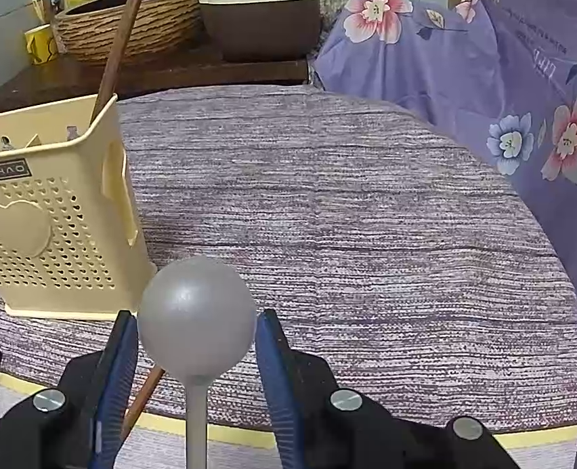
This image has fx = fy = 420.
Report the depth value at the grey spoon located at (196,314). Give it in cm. About 11.6 centimeters
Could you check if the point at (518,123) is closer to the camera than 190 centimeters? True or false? True
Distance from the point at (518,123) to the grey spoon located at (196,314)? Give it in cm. About 88.2 centimeters
